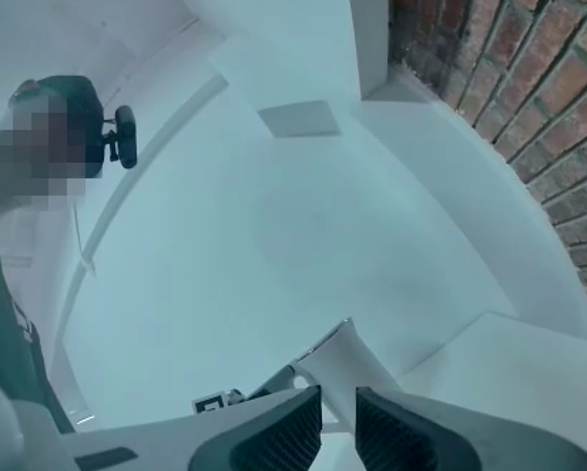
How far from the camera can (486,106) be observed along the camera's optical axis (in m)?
0.309

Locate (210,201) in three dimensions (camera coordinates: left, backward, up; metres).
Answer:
(0.305, -0.802, 0.127)

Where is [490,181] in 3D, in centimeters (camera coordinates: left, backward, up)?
(-41.5, -35.5, 14.2)

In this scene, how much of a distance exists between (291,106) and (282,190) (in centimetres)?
24.7

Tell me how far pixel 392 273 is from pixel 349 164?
1.140 feet

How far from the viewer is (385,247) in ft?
1.818

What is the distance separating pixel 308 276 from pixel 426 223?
360 mm

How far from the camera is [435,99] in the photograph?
16.84 inches

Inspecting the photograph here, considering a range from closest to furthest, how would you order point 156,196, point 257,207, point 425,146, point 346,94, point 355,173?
point 425,146, point 346,94, point 355,173, point 257,207, point 156,196

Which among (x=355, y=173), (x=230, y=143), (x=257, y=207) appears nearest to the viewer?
(x=355, y=173)

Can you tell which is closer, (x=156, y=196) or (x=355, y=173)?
(x=355, y=173)

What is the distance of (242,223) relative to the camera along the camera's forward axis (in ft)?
2.398

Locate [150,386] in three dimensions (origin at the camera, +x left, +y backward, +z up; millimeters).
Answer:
(708, -788, -645)

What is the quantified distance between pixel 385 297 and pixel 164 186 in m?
0.981

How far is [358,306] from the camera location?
548 millimetres

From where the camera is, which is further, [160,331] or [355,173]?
[160,331]

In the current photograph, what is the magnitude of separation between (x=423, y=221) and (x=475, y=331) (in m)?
0.320

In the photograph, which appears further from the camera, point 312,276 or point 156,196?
point 156,196

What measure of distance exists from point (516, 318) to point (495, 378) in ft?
0.551

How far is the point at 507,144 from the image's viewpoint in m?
0.307

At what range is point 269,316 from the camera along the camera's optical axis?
63.5cm

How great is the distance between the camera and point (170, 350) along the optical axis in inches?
30.06

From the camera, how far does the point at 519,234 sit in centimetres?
31.0
